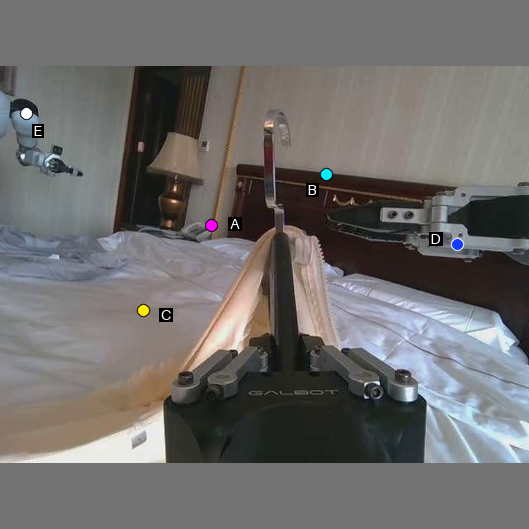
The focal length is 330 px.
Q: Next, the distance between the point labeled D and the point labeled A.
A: About 2.49 metres.
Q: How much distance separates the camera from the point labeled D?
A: About 0.20 metres.
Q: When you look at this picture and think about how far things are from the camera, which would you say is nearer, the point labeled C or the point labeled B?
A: The point labeled C.
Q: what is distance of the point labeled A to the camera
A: About 2.61 metres.
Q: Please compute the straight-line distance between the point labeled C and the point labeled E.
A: About 1.35 metres.
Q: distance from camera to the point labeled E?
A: About 1.48 metres.
